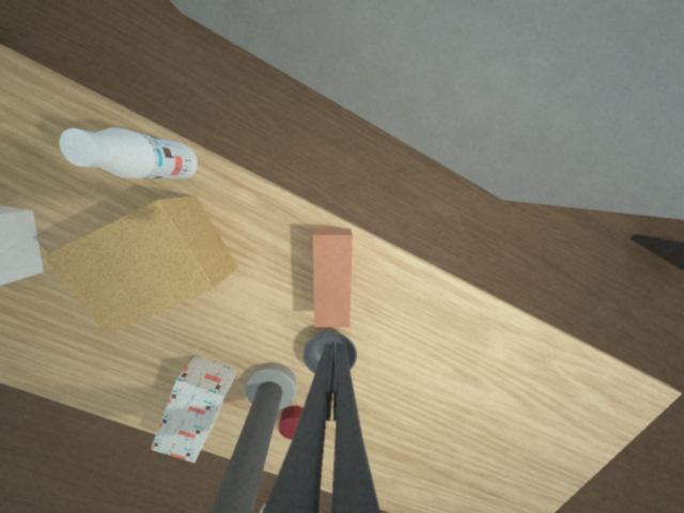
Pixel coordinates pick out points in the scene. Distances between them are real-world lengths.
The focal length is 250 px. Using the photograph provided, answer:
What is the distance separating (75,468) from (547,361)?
2.803 m

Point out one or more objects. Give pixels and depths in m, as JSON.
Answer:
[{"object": "block", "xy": [332, 277], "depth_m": 0.352}, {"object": "box", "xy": [143, 262], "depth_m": 0.308}, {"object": "bottle", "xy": [128, 154], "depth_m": 0.244}, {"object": "bowl", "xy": [317, 345], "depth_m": 0.437}, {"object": "cylinder", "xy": [289, 421], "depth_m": 0.453}]

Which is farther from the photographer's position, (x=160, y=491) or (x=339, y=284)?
(x=160, y=491)

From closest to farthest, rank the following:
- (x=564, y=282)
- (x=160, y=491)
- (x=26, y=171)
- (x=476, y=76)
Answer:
(x=26, y=171)
(x=476, y=76)
(x=564, y=282)
(x=160, y=491)

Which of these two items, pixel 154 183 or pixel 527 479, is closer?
pixel 154 183

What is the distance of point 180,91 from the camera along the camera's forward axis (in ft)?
3.644

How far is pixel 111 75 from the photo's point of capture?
42.88 inches

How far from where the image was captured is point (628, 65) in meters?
0.328

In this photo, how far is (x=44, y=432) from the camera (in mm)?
1628

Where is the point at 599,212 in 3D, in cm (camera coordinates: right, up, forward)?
(130.8, 22.6, 129.6)

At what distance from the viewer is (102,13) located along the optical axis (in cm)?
102.9

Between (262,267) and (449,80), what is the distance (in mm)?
558

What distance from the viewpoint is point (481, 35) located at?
1.310 feet

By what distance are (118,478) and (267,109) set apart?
257.0 cm

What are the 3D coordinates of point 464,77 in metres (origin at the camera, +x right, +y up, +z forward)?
(0.248, 0.363, 0.517)

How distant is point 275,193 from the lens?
369 millimetres

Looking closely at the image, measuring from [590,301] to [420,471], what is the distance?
1549 mm

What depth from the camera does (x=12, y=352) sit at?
1.423ft
